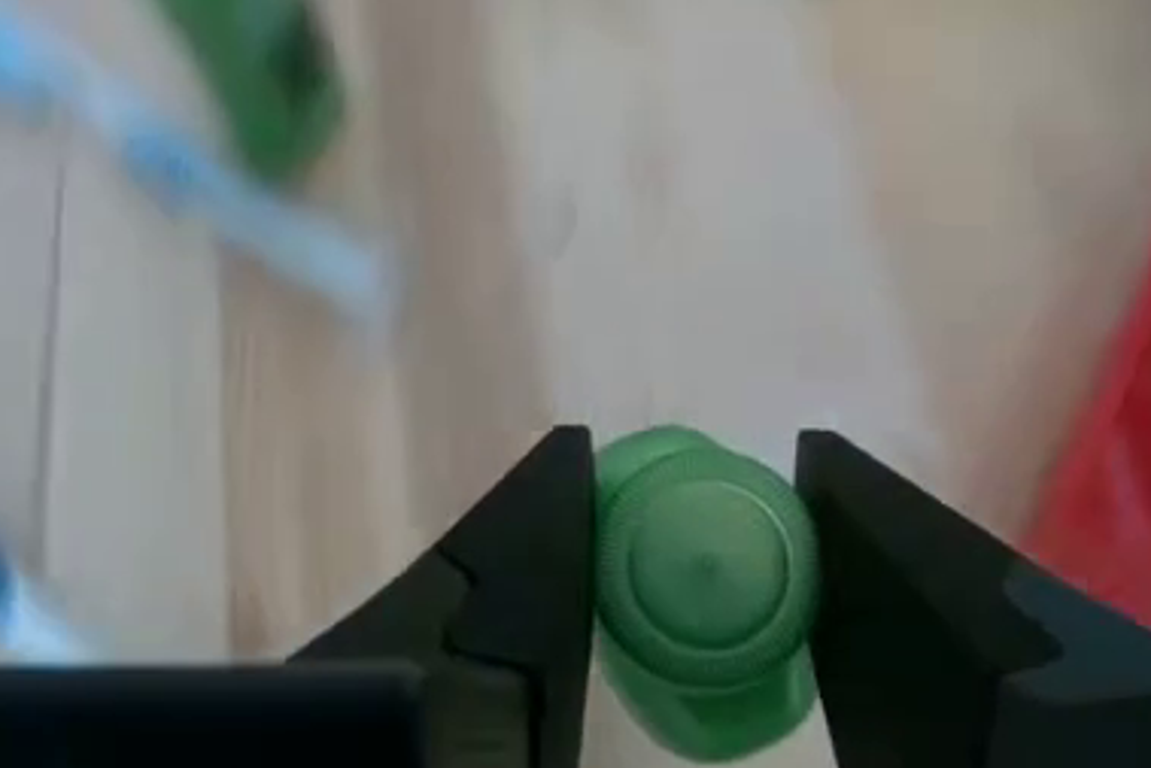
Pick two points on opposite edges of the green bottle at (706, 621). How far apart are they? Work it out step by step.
Actual size ≈ 3.0 cm
Endpoints: (706, 438), (706, 760)
Size in pixels = 760 - 438 = 322 px
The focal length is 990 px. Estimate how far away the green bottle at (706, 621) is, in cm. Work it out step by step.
Depth = focal length × actual size / size in pixels = 990 × 3.0 / 322 = 9.2 cm
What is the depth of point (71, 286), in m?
0.262
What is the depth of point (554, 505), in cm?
8.3
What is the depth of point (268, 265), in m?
0.263
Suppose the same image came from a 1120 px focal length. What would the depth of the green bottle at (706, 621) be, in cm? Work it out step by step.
Depth = focal length × actual size / size in pixels = 1120 × 3.0 / 322 = 10.4 cm
